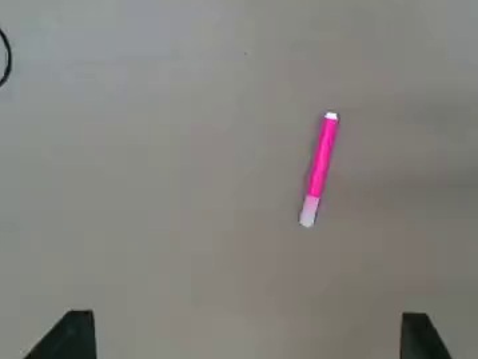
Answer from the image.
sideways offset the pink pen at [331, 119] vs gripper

right 59 millimetres

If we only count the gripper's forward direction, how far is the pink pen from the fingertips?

425 millimetres

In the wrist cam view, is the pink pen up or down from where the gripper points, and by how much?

up 34 millimetres

